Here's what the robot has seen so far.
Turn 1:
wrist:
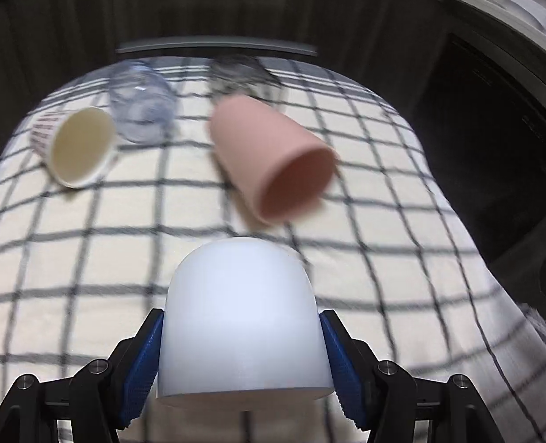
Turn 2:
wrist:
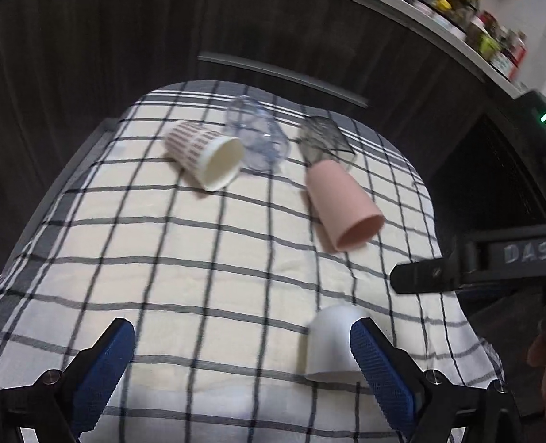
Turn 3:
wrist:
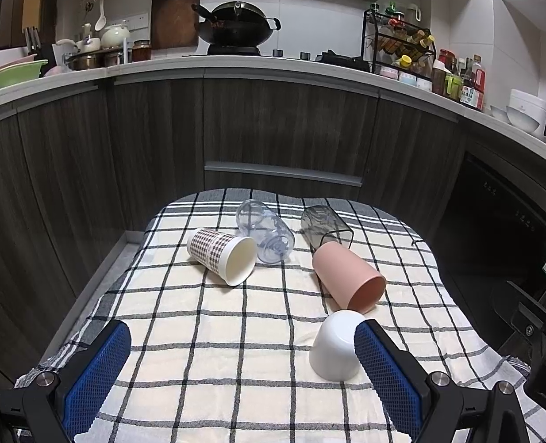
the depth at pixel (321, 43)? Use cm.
The depth is 119.0 cm.
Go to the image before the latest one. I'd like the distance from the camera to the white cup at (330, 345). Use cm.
Its depth is about 20.9 cm.
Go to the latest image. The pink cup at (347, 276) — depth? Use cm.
It's about 35.0 cm away.
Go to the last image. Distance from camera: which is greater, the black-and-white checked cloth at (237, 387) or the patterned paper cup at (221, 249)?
The patterned paper cup.
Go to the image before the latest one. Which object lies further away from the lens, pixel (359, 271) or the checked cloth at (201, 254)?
Pixel (359, 271), it's more distant.
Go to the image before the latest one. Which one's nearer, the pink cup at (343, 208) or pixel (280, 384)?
It looks like pixel (280, 384) is nearer.
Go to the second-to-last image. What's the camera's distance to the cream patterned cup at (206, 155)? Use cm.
Its depth is about 29.1 cm.
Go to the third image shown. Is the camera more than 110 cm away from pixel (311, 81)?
No
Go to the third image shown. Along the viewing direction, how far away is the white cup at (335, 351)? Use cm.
Approximately 25.2 cm.
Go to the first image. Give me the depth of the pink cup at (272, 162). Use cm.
Maybe 16.6 cm.
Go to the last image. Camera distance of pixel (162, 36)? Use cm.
The depth is 112.4 cm.
